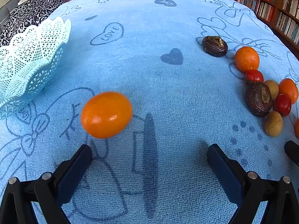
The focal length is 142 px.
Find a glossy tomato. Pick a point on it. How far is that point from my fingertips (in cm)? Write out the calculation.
Where the fingertips would meet: at (148, 143), depth: about 13.1 cm
Glossy tomato: at (106, 114), depth: about 9.8 cm
Forward = object depth - fingertip depth = 9.8 - 13.1 = -3.3 cm
Right of the fingertips: about -3.0 cm
Down from the fingertips: about -2.8 cm
Straight-line distance = sqrt(forward^2 + right^2 + down^2) = sqrt((-3.3)^2 + (-3.0)^2 + (-2.8)^2) = 5.3 cm
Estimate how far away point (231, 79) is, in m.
0.156
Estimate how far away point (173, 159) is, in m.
0.105
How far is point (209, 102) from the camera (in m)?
0.137
